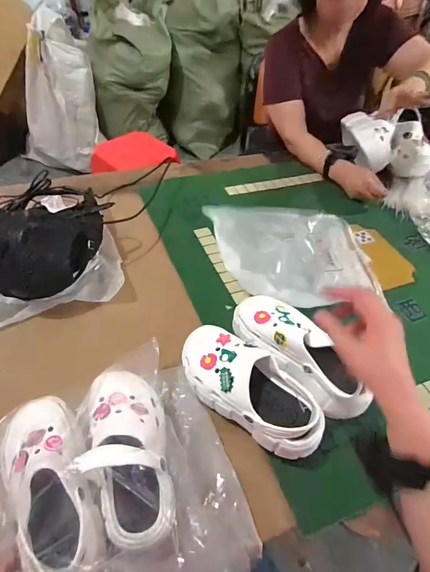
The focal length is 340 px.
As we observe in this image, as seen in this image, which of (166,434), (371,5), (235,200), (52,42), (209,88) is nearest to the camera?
(166,434)

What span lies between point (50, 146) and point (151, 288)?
70.76 inches

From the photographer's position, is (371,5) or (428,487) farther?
(371,5)

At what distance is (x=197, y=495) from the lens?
468 millimetres

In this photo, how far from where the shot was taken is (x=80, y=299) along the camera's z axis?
666 millimetres

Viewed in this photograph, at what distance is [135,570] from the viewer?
391 mm

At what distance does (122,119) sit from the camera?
2.13 meters

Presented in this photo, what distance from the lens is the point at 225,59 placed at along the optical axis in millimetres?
2446

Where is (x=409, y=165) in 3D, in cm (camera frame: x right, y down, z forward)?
(59.5, -36.7, 111.2)

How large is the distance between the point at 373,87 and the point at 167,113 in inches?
62.38

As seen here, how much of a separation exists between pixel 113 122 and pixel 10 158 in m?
0.73

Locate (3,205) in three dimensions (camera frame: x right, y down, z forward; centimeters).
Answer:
(-50.2, -18.9, 77.5)

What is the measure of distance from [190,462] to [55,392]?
0.35 meters

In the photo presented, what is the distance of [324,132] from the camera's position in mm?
1301

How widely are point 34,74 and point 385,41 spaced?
5.773ft

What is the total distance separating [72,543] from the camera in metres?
0.35

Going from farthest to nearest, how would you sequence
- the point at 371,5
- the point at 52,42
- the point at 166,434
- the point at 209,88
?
the point at 209,88 → the point at 52,42 → the point at 371,5 → the point at 166,434

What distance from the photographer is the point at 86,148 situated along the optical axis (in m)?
2.09

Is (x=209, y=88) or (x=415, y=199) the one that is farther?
(x=209, y=88)

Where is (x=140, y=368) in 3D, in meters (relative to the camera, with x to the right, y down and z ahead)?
(-0.118, 0.131, 0.515)

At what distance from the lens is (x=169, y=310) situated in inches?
32.97

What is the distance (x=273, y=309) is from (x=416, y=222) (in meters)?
0.62

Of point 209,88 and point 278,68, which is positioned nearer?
point 278,68
